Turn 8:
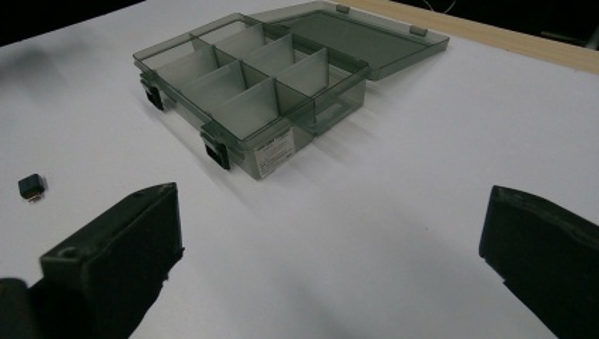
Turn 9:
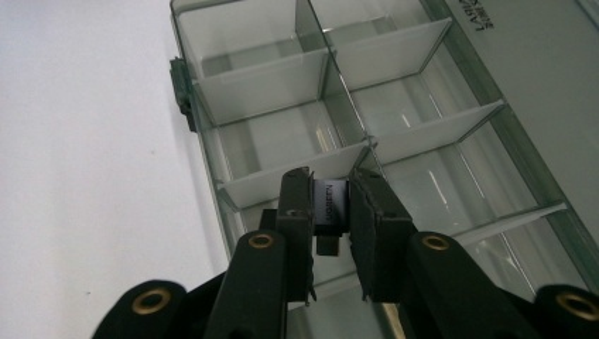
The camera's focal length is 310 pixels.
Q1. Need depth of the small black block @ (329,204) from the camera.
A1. approx. 9.3 centimetres

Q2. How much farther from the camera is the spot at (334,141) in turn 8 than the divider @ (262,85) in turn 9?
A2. 10.7 centimetres

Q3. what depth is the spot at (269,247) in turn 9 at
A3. approx. 6.6 centimetres

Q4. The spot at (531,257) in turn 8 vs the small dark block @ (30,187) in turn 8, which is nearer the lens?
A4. the spot at (531,257) in turn 8

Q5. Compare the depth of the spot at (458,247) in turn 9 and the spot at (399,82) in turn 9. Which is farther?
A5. the spot at (399,82) in turn 9

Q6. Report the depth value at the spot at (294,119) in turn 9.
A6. approx. 17.2 centimetres

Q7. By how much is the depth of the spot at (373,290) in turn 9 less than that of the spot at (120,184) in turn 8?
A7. 17.0 centimetres

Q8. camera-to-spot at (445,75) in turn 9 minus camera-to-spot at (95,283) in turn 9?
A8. approx. 4.1 centimetres

